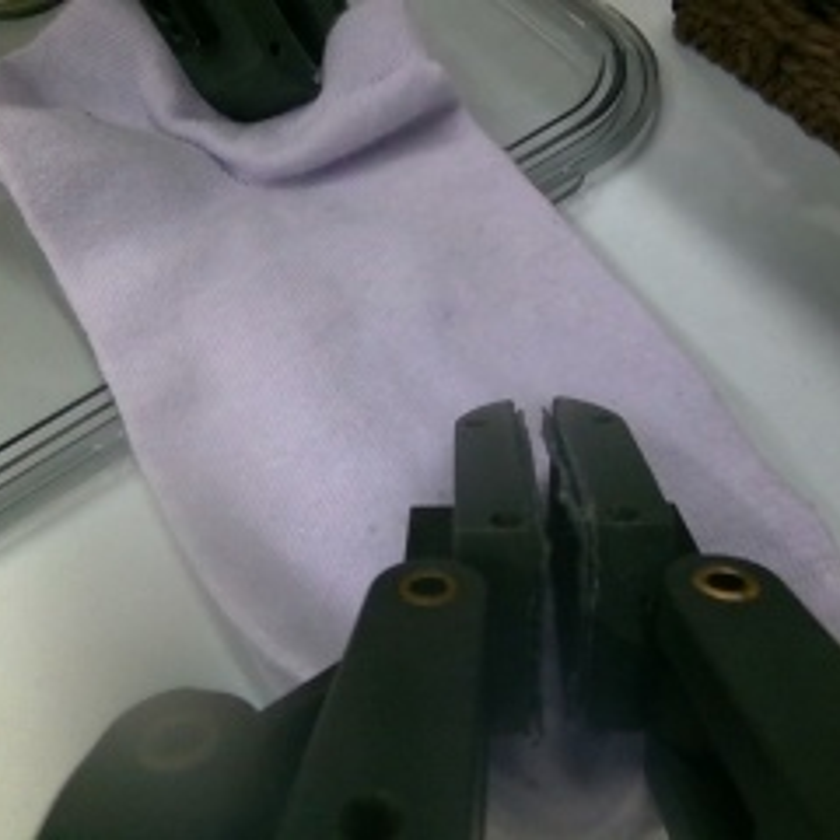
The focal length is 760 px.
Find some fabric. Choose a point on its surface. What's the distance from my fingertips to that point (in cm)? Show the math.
Where the fingertips would meet: pixel (527, 463), depth: about 11.2 cm
Fabric: pixel (330, 285), depth: about 12.5 cm
Ahead = object depth - fingertip depth = 12.5 - 11.2 = 1.3 cm
Right of the fingertips: about -3.1 cm
Down from the fingertips: about -2.8 cm
Distance = sqrt(ahead^2 + right^2 + down^2) = sqrt(1.3^2 + (-3.1)^2 + (-2.8)^2) = 4.4 cm
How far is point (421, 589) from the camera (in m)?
0.068
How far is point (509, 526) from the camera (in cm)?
7.5
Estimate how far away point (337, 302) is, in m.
0.122
